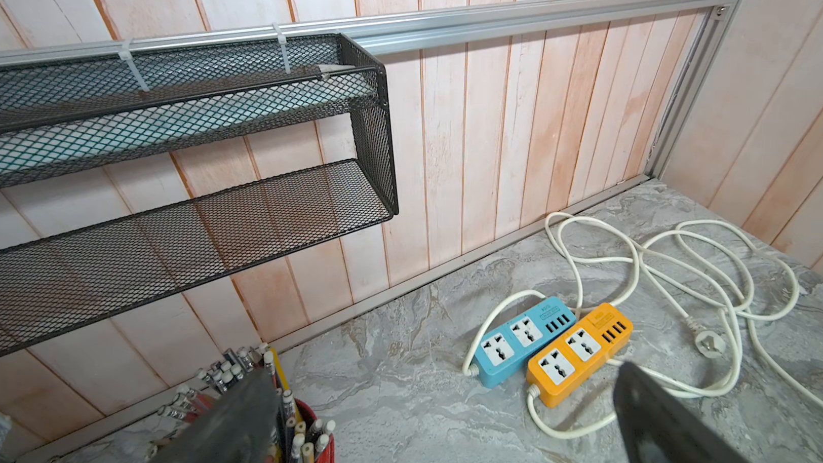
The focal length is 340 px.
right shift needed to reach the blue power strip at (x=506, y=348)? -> Yes
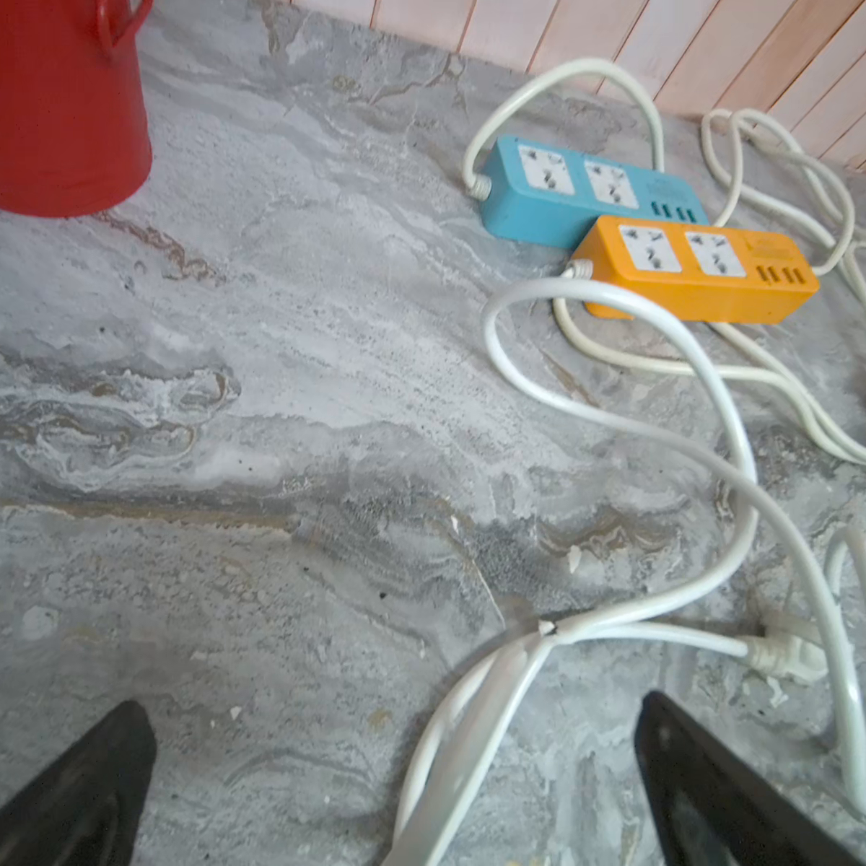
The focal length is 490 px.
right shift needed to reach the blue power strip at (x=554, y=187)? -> Yes
